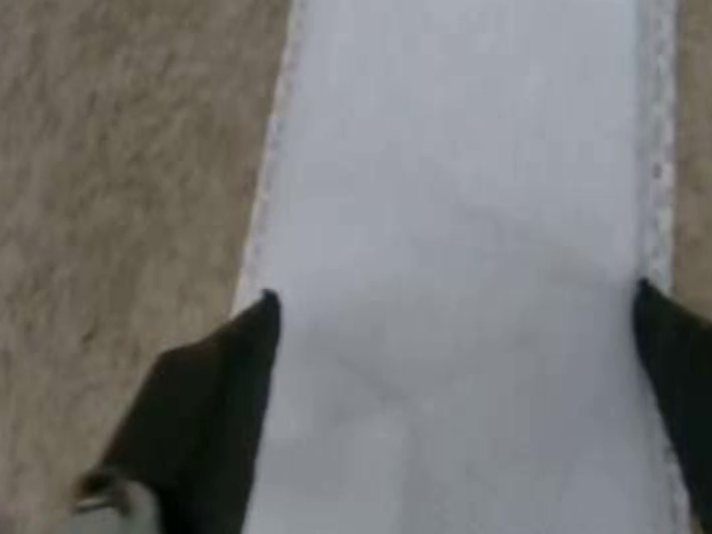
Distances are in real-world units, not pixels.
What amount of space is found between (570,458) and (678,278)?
0.114 ft

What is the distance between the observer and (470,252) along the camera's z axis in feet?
0.475

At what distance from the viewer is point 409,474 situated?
0.137m

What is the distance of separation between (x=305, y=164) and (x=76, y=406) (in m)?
0.068

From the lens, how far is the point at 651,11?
5.66 inches

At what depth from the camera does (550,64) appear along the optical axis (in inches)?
5.87

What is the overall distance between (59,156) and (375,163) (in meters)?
0.079

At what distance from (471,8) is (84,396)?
113 mm

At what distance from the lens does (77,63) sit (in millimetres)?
174

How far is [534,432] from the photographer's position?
0.433 ft

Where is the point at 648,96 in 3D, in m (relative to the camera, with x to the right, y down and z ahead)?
(0.064, -0.028, 0.140)

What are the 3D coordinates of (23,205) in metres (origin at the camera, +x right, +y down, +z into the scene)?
(-0.081, -0.011, 0.167)

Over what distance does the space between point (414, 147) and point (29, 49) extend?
0.102m

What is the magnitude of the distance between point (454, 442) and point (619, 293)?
0.042 meters

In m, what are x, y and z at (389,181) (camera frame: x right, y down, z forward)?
(0.008, -0.015, 0.154)

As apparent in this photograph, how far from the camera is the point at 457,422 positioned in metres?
0.137

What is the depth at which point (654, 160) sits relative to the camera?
136 millimetres

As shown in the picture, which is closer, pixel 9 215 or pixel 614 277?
pixel 614 277

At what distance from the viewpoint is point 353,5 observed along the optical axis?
16.6cm

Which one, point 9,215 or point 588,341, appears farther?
point 9,215
